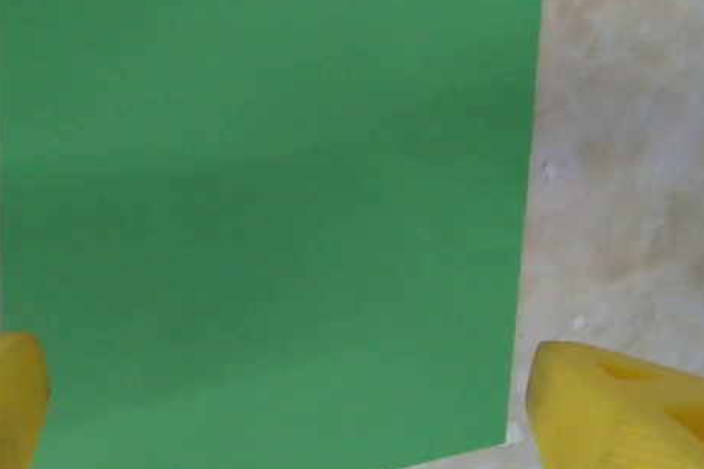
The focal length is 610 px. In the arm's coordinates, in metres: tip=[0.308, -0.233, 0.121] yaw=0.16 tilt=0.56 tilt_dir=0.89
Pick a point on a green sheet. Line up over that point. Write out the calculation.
Green sheet: at (264, 142)
Spot straight below the gripper: (144, 226)
Gap right in the picture ≈ 0.039 m
Gap up in the picture ≈ 0.025 m
Picture right, in the arm's axes = (cos(yaw), sin(yaw)) = (cos(0.16), sin(0.16)) = (0.987, 0.159)
Picture up, in the arm's axes = (-sin(yaw), cos(yaw)) = (-0.159, 0.987)
Move = gap right × picture right + gap up × picture up = 0.039 × (0.987, 0.159) + 0.025 × (-0.159, 0.987) = (0.035, 0.031) m
Goal = tip + move = (0.308, -0.233) + (0.035, 0.031) = (0.343, -0.202) m
Distance to move = √(0.035² + 0.031²) = 0.047 m
Lined up before the move (within 0.02 m)? 0.047 ≥ 0.02, so no
